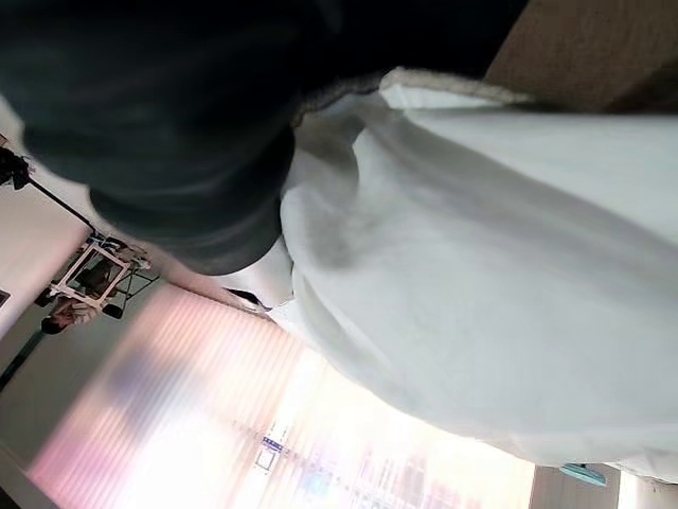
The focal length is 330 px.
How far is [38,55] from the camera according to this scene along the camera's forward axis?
0.121m
